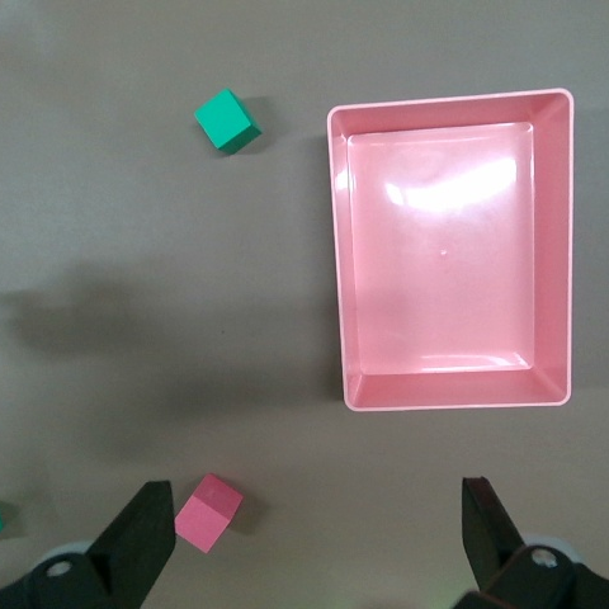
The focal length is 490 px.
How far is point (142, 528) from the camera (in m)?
0.127
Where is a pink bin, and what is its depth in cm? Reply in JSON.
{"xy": [343, 253], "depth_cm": 55.0}
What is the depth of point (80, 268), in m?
0.644
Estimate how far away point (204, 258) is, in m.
0.628
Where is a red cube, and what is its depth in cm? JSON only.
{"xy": [209, 513], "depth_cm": 62.3}
